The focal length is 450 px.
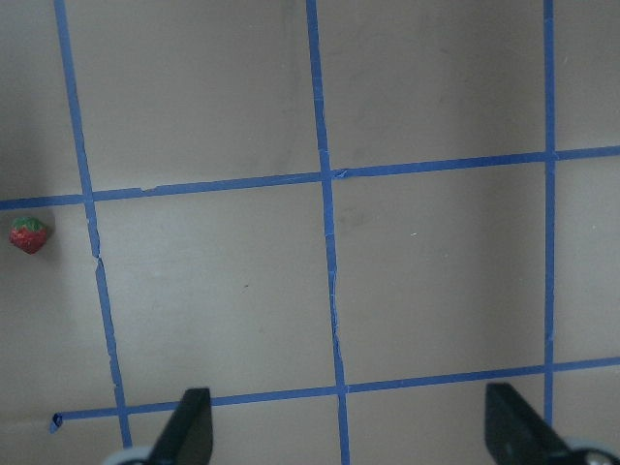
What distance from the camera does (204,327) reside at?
1.598ft

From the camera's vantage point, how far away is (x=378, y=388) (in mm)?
509

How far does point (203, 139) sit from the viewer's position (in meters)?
0.45

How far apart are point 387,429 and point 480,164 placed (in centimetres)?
31.6

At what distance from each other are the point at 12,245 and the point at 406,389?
45.0 cm

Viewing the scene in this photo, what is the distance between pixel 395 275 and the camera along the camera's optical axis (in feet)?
1.59

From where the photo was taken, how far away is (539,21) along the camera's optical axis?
1.457 ft

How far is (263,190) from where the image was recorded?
18.23 inches

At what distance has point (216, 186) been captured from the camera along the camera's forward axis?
1.512 ft

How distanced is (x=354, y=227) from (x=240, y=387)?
218 millimetres

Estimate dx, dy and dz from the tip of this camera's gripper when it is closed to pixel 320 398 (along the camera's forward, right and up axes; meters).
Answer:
(0.348, -0.002, -0.128)

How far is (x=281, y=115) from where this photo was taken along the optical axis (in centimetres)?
45.1

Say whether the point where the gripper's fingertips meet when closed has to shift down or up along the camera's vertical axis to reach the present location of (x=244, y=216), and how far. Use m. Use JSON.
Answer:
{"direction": "up", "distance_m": 0.076}

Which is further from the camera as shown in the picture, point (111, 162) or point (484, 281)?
point (484, 281)

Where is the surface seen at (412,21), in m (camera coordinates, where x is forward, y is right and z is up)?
(0.440, 0.099, 0.208)

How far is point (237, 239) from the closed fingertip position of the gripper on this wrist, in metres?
0.33

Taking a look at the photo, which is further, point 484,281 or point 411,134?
point 484,281

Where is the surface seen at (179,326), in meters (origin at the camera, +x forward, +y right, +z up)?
(0.486, -0.142, -0.101)

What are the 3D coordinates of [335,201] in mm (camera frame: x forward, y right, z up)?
(468, 25, 33)

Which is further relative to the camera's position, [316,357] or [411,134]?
[316,357]

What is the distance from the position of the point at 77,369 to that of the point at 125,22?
0.36m

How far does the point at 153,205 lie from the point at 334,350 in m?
0.25

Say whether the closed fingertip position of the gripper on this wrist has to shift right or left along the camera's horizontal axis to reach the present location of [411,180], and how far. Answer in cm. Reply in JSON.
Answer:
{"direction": "right", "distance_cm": 9.1}

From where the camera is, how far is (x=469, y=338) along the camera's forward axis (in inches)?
19.77

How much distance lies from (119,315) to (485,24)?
479 millimetres
